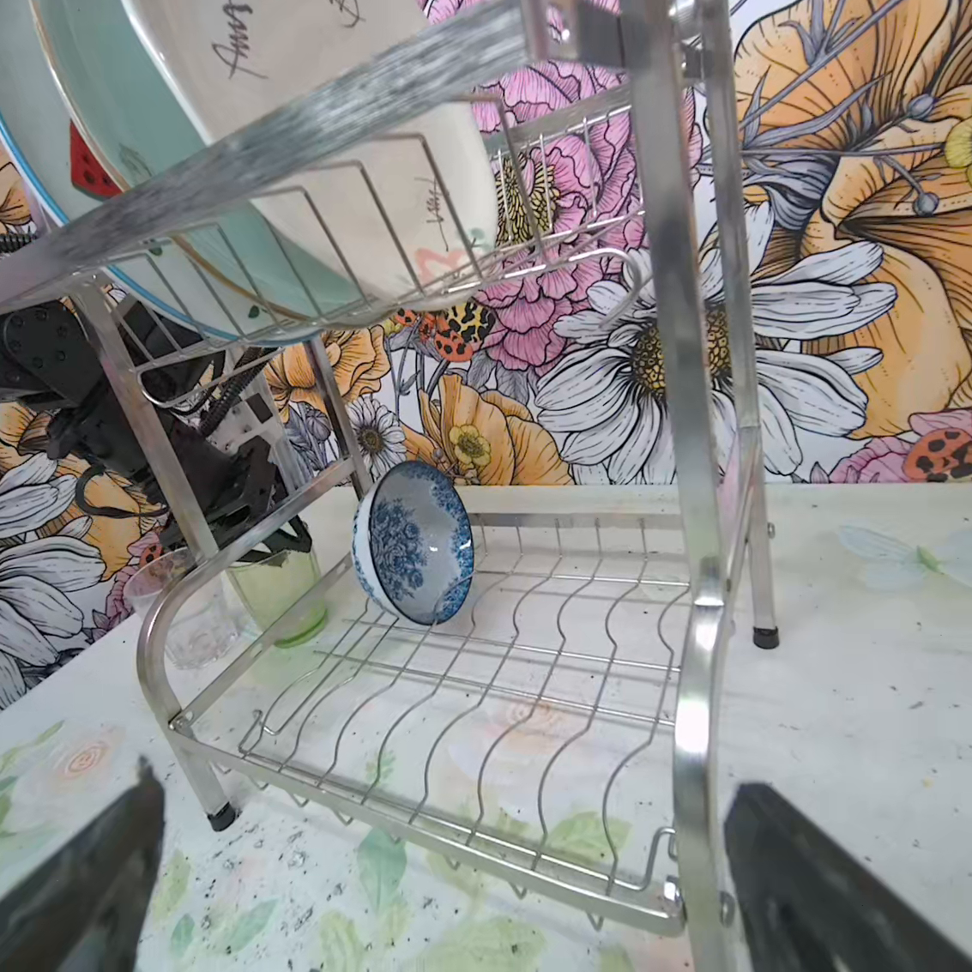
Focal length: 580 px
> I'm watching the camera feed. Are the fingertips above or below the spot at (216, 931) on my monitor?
above
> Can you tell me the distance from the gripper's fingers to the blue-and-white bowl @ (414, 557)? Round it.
~0.39 m
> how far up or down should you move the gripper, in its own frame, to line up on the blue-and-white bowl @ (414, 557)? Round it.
0.18 m down
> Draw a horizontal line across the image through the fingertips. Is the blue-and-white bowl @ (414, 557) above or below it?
above
